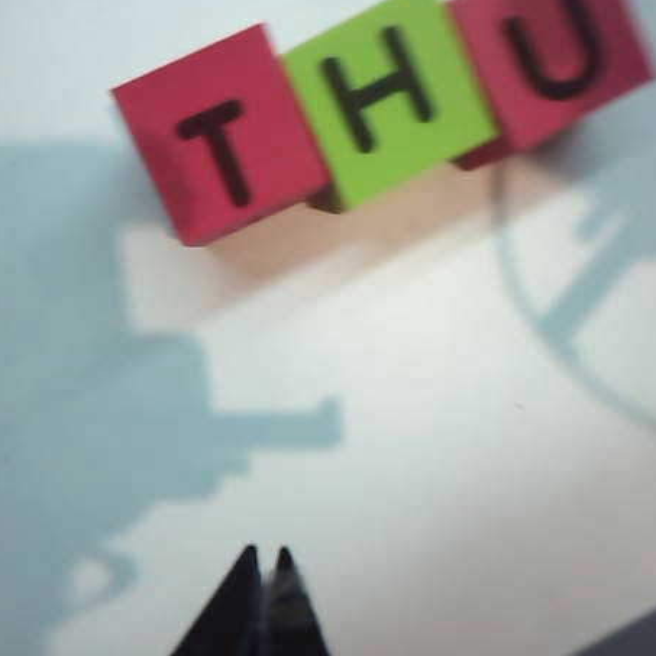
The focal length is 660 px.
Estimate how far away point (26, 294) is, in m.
0.25
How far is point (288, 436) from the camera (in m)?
0.26
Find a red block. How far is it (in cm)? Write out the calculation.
Position in the image: (225, 142)
Edges: (187, 57), (259, 216)
Apparent size = sqrt((259 - 187)^2 + (216 - 57)^2) = 175 px
Real size: about 5.1 cm
Distance = focal length * real size / apparent size = 660 * 5.1 / 175 = 19.2 cm
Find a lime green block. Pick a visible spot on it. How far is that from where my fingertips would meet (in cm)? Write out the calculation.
Where the fingertips would meet: pixel (265, 573), depth: about 9.5 cm
Lime green block: pixel (409, 145), depth: about 20.2 cm
Ahead = object depth - fingertip depth = 20.2 - 9.5 = 10.7 cm
Right of the fingertips: about 3.4 cm
Down from the fingertips: about -8.8 cm
Straight-line distance = sqrt(ahead^2 + right^2 + down^2) = sqrt(10.7^2 + 3.4^2 + (-8.8)^2) = 14.3 cm
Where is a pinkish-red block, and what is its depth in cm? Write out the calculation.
Position in the image: (546, 29)
Edges: (478, 74), (628, 12)
Apparent size = sqrt((628 - 478)^2 + (74 - 12)^2) = 162 px
Real size: about 4.9 cm
Distance = focal length * real size / apparent size = 660 * 4.9 / 162 = 20.0 cm
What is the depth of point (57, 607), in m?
0.27
